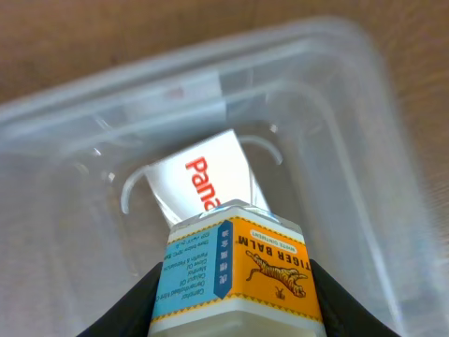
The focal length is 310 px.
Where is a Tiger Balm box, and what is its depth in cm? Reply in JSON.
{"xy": [237, 286], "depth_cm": 6.3}
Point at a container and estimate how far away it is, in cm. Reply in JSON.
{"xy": [285, 83], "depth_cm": 19.5}
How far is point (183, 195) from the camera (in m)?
0.157
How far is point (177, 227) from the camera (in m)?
0.089
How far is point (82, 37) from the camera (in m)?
0.186
